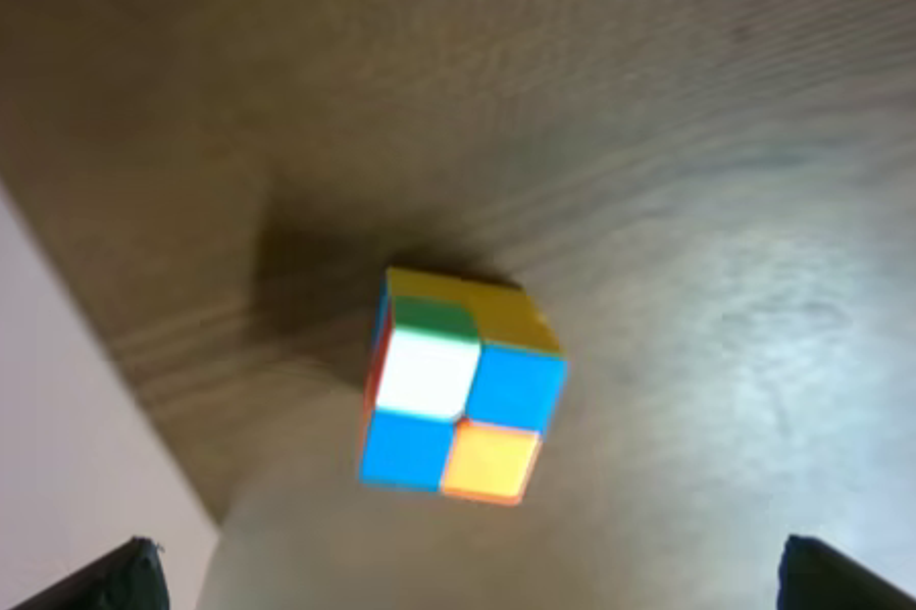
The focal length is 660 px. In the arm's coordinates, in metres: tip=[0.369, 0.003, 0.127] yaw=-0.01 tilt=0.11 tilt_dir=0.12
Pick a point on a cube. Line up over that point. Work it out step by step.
Cube: pixel (468, 366)
Spot straight below the gripper: (420, 327)
Offset right in the picture ≈ 0.012 m
Offset up in the picture ≈ -0.010 m
Picture right, in the arm's axes = (cos(yaw), sin(yaw)) = (cos(-0.01), sin(-0.01)) = (1.000, -0.010)
Picture up, in the arm's axes = (-sin(yaw), cos(yaw)) = (0.010, 1.000)
Move = offset right × picture right + offset up × picture up = 0.012 × (1.000, -0.010) + (-0.010) × (0.010, 1.000) = (0.012, -0.010) m
Goal = tip + move = (0.369, 0.003) + (0.012, -0.010) = (0.381, -0.007) m
Distance to move = √(0.012² + (-0.010)²) = 0.016 m
Lined up before the move (within 0.02 m)? 0.016 < 0.02, so yes
